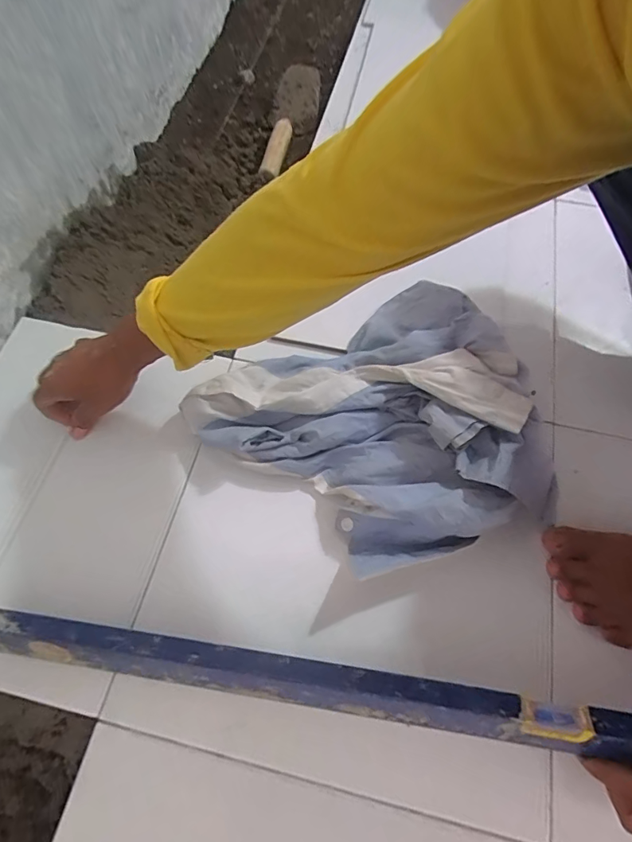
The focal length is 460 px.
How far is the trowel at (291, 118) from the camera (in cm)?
83.7
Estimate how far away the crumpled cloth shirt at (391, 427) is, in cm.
49.9
